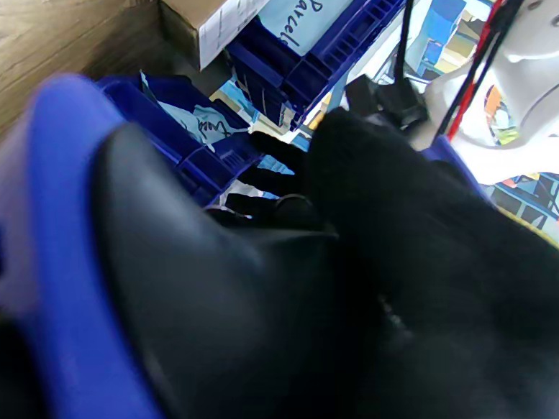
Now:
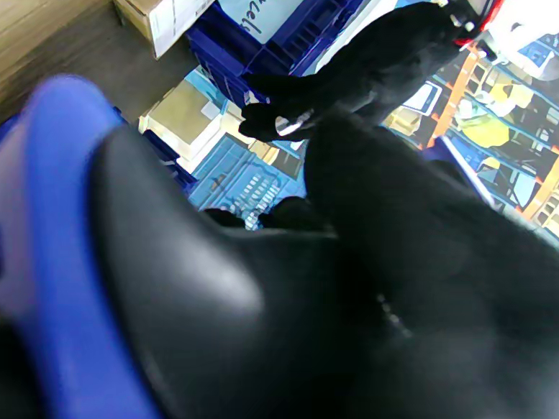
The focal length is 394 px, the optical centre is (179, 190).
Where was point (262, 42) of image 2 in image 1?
[301, 55]
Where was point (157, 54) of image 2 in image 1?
[201, 66]
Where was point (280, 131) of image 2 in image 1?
hidden
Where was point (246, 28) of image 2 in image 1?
[284, 41]
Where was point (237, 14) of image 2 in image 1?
[275, 28]
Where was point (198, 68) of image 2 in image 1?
[232, 80]
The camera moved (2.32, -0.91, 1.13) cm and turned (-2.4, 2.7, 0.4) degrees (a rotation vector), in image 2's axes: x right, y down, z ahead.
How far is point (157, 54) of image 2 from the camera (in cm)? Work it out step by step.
Match in image 1: (201, 66)
Lens distortion: small
With the camera's turn undone = (201, 66) rotated by (2.4, -2.7, -0.4) degrees = (182, 48)
Disparity in x = 182 − 157 = 25 px
Pixels from centre = 182 − 179 = 3 px
Depth = (focal length × move right − pixels from centre × move ahead) ÷ disparity = (394 × 2.32 − 3 × 1.13) ÷ 25 = (914.08 − 3.39) ÷ 25 = 910.69 ÷ 25 = 36.4 cm
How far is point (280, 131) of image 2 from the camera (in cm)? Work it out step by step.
Match in image 1: hidden, so can't triangulate
Depth ≈ 35.9 cm
